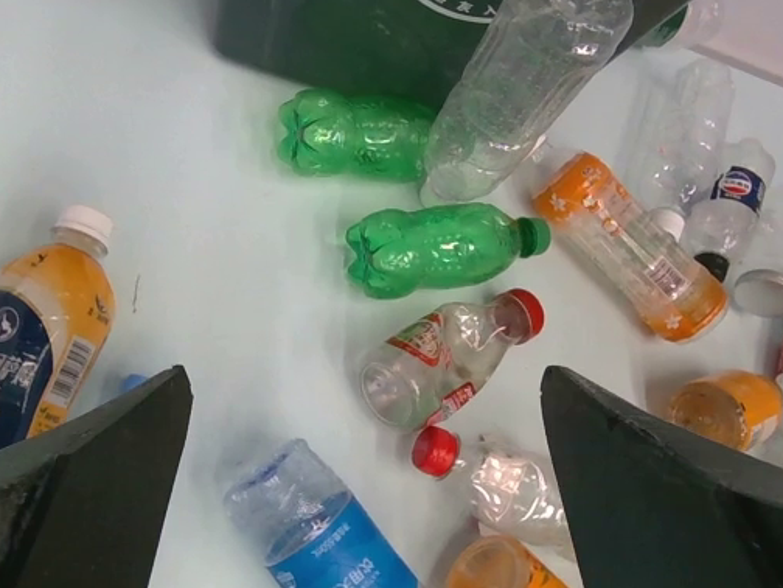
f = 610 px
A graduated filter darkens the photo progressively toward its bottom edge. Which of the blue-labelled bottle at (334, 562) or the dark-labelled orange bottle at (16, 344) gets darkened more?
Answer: the blue-labelled bottle
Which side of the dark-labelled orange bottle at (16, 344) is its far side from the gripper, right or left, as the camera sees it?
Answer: left
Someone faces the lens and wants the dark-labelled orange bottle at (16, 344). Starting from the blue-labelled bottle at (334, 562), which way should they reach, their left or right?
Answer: right
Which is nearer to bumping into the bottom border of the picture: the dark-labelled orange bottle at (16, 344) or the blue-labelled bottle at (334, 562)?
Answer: the blue-labelled bottle
